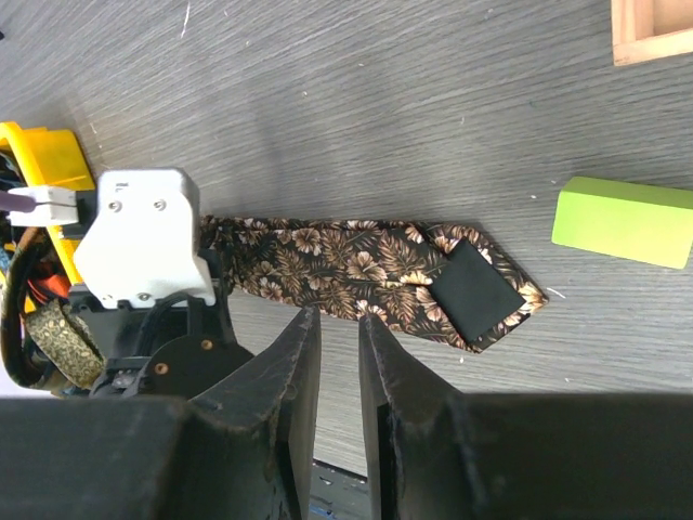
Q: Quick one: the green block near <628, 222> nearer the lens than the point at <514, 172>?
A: yes
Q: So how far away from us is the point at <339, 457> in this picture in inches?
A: 15.8
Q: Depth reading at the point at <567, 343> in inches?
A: 9.5
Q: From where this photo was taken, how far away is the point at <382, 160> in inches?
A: 10.5
